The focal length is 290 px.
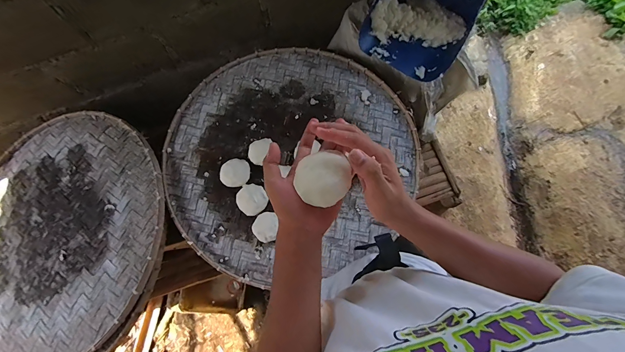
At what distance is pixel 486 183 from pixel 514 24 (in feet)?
3.553

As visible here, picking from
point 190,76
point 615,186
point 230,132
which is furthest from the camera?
point 615,186

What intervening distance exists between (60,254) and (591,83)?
2.556 meters

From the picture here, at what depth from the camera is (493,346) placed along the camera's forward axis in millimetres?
206

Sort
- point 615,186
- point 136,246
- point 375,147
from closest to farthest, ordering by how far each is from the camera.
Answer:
point 375,147 < point 136,246 < point 615,186

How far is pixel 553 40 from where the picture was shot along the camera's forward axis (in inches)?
69.70

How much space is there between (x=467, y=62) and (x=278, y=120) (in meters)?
0.664

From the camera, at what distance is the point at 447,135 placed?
1.569 m

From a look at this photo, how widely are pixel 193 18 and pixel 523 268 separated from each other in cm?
95.6

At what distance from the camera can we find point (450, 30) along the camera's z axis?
0.946m

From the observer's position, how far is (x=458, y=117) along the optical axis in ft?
5.222

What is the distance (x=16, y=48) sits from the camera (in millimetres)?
732

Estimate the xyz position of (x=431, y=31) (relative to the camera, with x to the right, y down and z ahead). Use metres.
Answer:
(0.391, -0.477, 0.961)

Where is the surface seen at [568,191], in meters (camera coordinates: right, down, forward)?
(1.298, 0.078, 1.479)

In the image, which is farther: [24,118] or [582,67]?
[582,67]

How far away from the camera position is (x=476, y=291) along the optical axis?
0.949 feet

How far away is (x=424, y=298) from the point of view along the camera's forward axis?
0.310 m

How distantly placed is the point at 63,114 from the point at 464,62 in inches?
52.75

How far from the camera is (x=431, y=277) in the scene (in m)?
0.359

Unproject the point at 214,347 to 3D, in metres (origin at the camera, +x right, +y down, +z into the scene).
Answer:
(-0.433, 0.758, 1.284)

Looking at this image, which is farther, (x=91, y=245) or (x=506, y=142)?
(x=506, y=142)

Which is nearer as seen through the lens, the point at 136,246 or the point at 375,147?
the point at 375,147

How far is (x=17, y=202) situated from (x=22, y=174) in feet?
0.309
